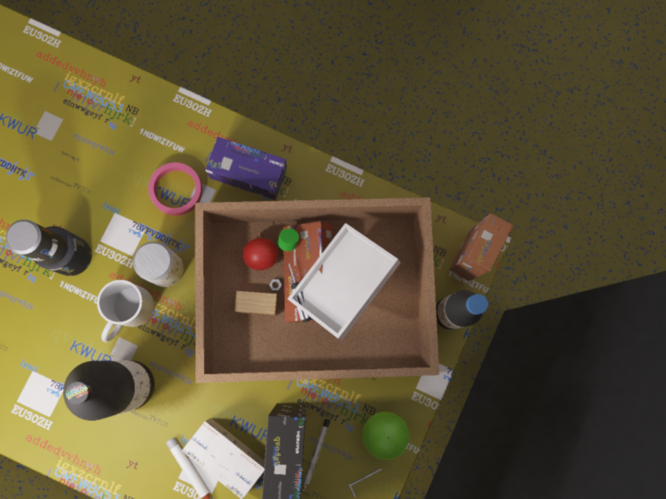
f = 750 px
Question: Estimate how far from the lens the box at pixel (x=246, y=168) is.
(A) 1.3 meters
(B) 2.1 meters
Answer: A

Question: What's the z-distance of the bottle at pixel (x=460, y=309) from the camera?
(A) 1.2 meters
(B) 2.5 meters
(C) 5.4 meters
Answer: A

Question: Compare the depth of the spot at (x=559, y=107) and the spot at (x=258, y=436); which is closer to the camera?
(A) the spot at (x=559, y=107)
(B) the spot at (x=258, y=436)
Answer: B

Question: For the spot at (x=282, y=277) and the spot at (x=269, y=442), which is farther from the camera?
(A) the spot at (x=282, y=277)
(B) the spot at (x=269, y=442)
Answer: A

